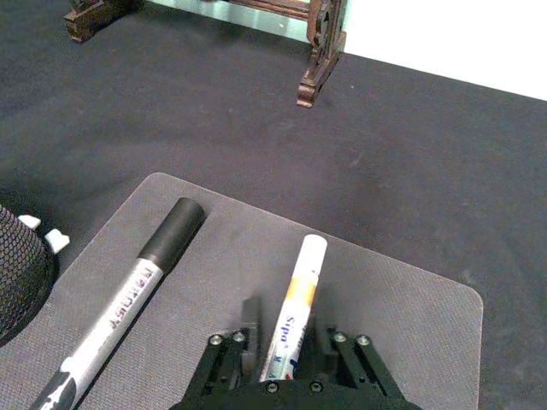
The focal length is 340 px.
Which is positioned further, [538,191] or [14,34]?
[14,34]

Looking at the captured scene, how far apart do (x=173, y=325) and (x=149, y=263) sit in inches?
1.40

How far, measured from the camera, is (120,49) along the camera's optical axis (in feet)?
1.102

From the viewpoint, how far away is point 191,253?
205 mm

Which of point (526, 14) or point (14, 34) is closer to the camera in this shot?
point (526, 14)

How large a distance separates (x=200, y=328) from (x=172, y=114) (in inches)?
7.05

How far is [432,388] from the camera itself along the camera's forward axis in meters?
0.164

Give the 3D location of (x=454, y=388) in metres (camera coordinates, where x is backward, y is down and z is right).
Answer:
(-0.164, 0.090, 0.090)

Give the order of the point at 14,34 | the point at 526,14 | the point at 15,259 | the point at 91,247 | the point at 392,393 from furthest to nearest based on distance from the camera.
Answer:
the point at 14,34, the point at 526,14, the point at 91,247, the point at 15,259, the point at 392,393

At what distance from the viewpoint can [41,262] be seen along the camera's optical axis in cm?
18.8

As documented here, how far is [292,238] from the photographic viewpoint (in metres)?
0.212

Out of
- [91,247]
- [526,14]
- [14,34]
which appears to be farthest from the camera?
[14,34]

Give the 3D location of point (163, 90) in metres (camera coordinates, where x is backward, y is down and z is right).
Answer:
(-0.298, -0.102, -0.096)

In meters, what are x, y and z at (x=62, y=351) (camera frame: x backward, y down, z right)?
(-0.172, 0.076, -0.108)

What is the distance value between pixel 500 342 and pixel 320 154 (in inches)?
6.30

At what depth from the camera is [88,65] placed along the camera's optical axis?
320mm

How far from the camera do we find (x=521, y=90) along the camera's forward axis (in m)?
0.294

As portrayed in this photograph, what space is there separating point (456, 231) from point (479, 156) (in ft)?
0.248

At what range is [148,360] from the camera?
17.0cm

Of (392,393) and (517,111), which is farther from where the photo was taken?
(517,111)

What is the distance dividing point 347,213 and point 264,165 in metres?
0.070

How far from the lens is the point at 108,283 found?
0.636ft

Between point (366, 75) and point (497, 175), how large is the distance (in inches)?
5.68
